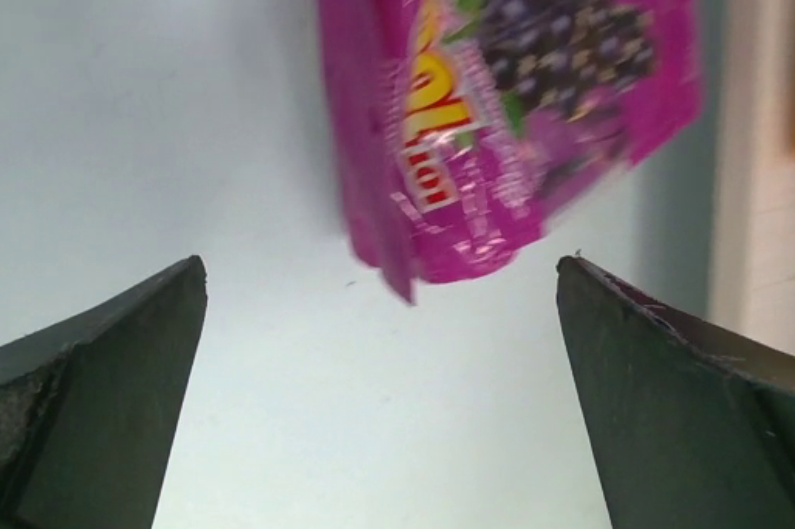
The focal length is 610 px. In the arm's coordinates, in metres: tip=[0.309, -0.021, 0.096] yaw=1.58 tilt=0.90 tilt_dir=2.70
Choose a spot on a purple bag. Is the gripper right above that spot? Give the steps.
Purple bag: at (509, 33)
Spot straight below the gripper: (270, 224)
Error right in the image ≈ 0.062 m
Error up in the image ≈ 0.064 m
Image right, in the arm's axes = (cos(yaw), sin(yaw)) = (cos(1.58), sin(1.58)) = (-0.009, 1.000)
Image up, in the arm's axes = (-sin(yaw), cos(yaw)) = (-1.000, -0.009)
Move = error right × image right + error up × image up = 0.062 × (-0.009, 1.000) + 0.064 × (-1.000, -0.009) = (-0.065, 0.061) m
Target = tip + move = (0.309, -0.021) + (-0.065, 0.061) = (0.244, 0.040) m
Distance to move = √((-0.065)² + 0.061²) = 0.089 m
Lined up (within 0.02 m)? 0.089 ≥ 0.02, so no
